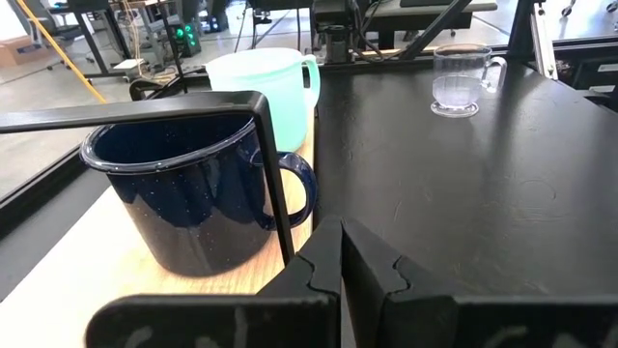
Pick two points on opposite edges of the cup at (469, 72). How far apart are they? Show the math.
Actual span ≈ 10.5 cm
Opposite edges: (466, 116), (471, 44)
Span in the image = √((471 - 466)² + (116 - 44)²) = 72 px
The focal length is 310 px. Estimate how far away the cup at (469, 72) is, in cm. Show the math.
Distance = focal length × actual span / span in the image = 310 × 10.5 / 72 = 45.2 cm
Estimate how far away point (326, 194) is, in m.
0.341
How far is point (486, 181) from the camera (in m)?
0.332
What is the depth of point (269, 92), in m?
0.273
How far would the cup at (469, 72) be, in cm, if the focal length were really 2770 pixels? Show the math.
Distance = focal length × actual span / span in the image = 2770 × 10.5 / 72 = 404.0 cm
